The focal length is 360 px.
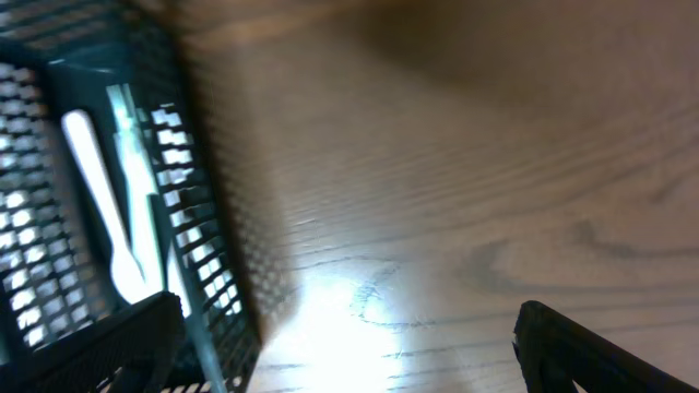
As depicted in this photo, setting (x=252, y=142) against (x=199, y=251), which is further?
(x=252, y=142)

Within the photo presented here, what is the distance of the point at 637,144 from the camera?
23.3 cm

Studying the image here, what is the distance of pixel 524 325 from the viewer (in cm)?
9.1

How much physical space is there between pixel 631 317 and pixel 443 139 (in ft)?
0.60

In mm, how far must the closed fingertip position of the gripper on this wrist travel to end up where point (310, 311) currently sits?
186

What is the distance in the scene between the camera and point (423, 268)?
25.8 centimetres

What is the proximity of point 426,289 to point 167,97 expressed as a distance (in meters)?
0.22

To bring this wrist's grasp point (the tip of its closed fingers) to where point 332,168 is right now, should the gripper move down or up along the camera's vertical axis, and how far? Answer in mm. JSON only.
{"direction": "up", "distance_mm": 54}

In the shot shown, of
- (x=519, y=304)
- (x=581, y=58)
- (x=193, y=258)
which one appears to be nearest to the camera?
(x=193, y=258)

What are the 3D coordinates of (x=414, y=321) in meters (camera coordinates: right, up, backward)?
(0.051, -0.094, -0.263)

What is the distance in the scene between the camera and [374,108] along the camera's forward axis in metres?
0.25

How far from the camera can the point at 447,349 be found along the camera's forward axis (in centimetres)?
26.2

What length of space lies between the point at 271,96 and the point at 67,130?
0.515 ft

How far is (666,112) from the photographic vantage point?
0.752 ft

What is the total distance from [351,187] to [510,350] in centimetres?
16.7

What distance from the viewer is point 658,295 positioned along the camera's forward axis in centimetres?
24.2

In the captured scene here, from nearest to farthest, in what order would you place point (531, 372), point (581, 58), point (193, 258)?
1. point (531, 372)
2. point (193, 258)
3. point (581, 58)

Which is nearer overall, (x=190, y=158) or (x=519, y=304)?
(x=190, y=158)

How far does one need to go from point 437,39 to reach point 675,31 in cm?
14.8

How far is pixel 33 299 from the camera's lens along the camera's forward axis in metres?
0.22

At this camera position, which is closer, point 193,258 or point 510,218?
point 193,258

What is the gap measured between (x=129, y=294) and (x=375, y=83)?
0.806ft

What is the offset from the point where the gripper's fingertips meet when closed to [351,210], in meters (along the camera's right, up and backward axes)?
(0.004, 0.024, -0.164)

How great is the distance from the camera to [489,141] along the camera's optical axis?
0.24 metres

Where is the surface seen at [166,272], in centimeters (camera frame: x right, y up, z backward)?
(-13.7, -5.9, -26.9)

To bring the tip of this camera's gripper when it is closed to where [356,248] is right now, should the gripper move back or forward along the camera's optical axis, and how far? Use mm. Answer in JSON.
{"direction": "forward", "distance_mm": 166}

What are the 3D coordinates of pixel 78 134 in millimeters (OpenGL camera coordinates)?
(-200, 45, -262)
